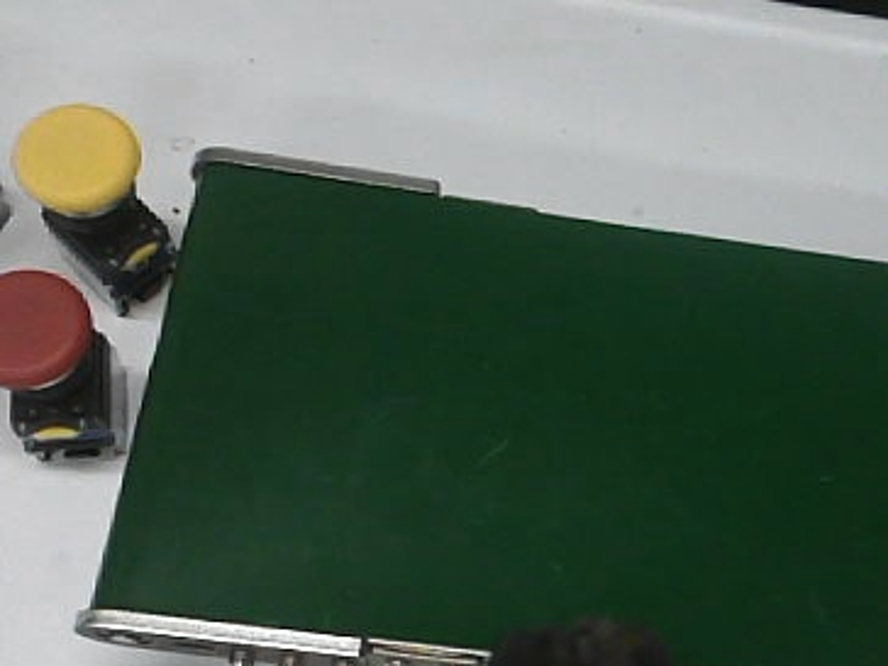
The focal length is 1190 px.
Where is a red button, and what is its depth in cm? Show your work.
Location: (25, 328)
Endpoints: (24, 272), (24, 389)
Span in the image = 389 - 272 = 117 px
Real span ~ 3.6 cm
Distance from the camera = focal length * real span / span in the image = 1190 * 3.6 / 117 = 36.6 cm
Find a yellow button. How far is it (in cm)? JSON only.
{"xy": [74, 157], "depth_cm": 37.6}
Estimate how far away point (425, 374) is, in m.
0.373
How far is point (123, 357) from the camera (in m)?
0.433
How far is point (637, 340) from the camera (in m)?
0.385
